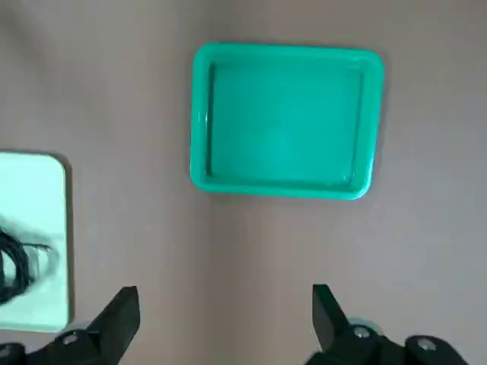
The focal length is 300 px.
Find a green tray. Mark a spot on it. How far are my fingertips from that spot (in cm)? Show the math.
Where the fingertips would meet: at (228, 286), depth ≈ 15.6 cm
Green tray: at (285, 119), depth ≈ 55.1 cm
Ahead = object depth - fingertip depth = 55.1 - 15.6 = 39.5 cm
Right of the fingertips ≈ 8.6 cm
Down from the fingertips ≈ -17.6 cm
Straight-line distance = √(ahead² + right² + down²) = √(39.5² + 8.6² + (-17.6)²) = 44.1 cm
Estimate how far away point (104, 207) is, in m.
0.594
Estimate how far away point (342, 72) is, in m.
0.534
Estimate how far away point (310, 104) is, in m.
0.545
